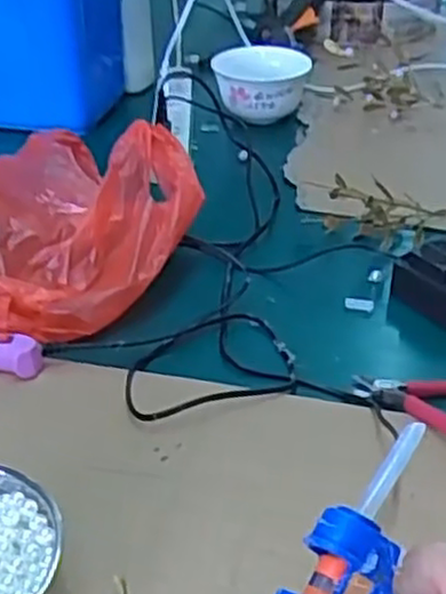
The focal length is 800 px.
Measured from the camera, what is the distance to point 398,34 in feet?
4.115

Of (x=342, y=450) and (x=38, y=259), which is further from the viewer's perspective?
(x=38, y=259)

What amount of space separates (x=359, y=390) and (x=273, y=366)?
0.231 ft

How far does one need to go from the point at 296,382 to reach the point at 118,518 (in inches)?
6.87

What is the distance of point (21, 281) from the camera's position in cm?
63.5

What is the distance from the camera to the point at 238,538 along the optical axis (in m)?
0.453

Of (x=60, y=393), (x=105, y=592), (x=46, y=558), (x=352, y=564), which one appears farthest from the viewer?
(x=60, y=393)

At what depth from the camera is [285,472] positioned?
1.644 ft

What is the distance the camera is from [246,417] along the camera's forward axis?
54.2 cm

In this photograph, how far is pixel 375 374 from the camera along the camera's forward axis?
0.583 metres

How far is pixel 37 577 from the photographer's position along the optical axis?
379 mm

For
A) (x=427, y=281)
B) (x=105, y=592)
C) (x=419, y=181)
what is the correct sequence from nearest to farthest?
(x=105, y=592) → (x=427, y=281) → (x=419, y=181)

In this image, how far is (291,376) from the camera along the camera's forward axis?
0.586m

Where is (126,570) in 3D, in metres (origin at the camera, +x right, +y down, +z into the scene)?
(-0.055, 0.154, 0.438)

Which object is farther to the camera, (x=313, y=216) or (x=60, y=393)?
(x=313, y=216)

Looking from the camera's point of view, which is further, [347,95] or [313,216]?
[347,95]

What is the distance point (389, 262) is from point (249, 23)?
29.19 inches

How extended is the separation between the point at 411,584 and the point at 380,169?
2.493 ft

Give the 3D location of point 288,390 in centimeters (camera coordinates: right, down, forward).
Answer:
(4.7, 6.7, 57.0)

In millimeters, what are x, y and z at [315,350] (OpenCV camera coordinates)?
(71, 41, 615)

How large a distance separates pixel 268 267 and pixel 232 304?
0.261 feet

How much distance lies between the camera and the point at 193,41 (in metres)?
1.218

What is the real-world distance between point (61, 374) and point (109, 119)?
0.590 metres
